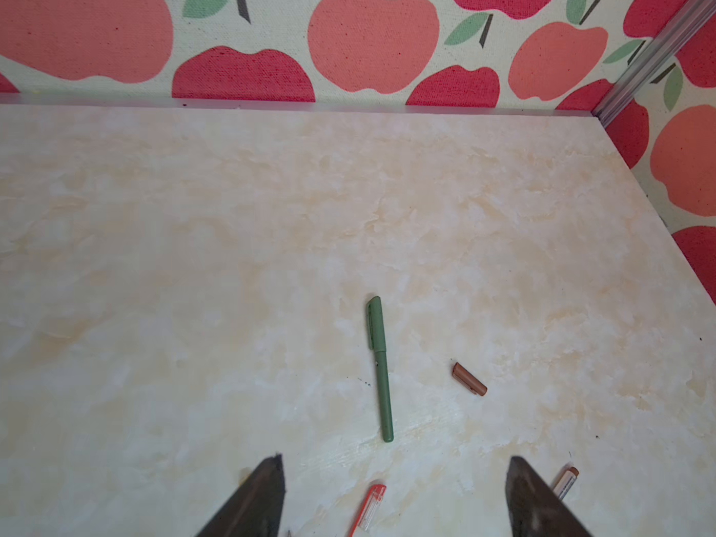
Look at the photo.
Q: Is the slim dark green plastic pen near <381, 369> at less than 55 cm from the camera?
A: yes
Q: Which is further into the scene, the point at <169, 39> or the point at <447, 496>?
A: point at <169, 39>
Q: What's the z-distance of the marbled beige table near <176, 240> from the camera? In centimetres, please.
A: 38.0
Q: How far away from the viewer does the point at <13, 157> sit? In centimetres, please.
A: 38.8
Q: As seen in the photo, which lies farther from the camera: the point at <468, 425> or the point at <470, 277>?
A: point at <470, 277>
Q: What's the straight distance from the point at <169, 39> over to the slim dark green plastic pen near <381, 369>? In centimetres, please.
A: 42.7
